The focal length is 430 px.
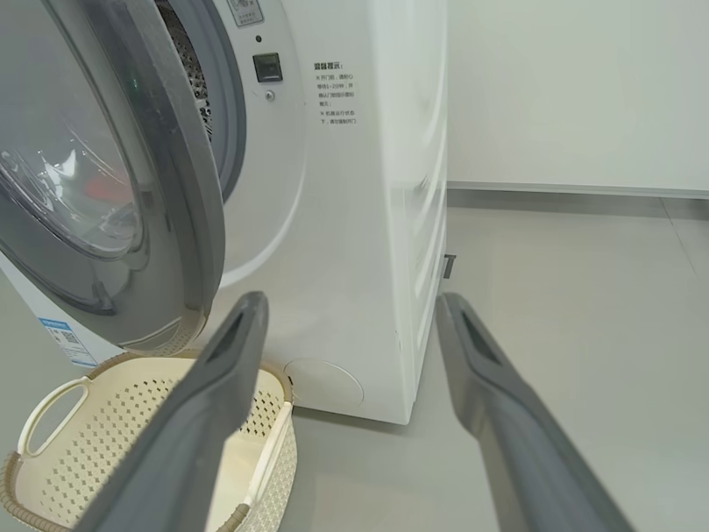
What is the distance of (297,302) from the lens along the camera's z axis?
48.3 centimetres

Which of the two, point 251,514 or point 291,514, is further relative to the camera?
point 291,514

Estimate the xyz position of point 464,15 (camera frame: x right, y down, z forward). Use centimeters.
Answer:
(19.4, -44.6, 82.1)

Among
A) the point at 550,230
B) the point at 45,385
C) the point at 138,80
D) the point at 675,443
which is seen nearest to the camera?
the point at 138,80

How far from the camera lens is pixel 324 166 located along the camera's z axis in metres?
0.377

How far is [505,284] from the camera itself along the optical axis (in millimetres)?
853

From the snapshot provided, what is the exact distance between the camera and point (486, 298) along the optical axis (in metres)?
0.825

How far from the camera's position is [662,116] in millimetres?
844

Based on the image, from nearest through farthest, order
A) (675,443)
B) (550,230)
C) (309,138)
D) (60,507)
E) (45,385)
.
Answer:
(309,138) < (60,507) < (675,443) < (45,385) < (550,230)

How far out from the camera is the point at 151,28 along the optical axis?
0.211 metres

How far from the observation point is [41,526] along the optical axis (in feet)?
1.211

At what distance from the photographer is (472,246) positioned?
3.167ft

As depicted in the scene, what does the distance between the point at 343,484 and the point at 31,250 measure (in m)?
0.475

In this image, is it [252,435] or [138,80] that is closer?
[138,80]

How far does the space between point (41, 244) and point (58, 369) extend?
399 mm

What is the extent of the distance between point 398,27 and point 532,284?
0.617m

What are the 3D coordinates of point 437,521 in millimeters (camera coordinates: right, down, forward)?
(98, 302, 499)

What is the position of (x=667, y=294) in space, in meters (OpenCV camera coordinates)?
(0.552, 0.050, 0.792)

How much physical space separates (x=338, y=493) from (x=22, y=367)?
2.176ft

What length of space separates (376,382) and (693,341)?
530 millimetres

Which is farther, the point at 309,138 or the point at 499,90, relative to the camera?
the point at 499,90

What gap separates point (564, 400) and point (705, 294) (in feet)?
1.242

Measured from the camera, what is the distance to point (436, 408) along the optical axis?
629 mm
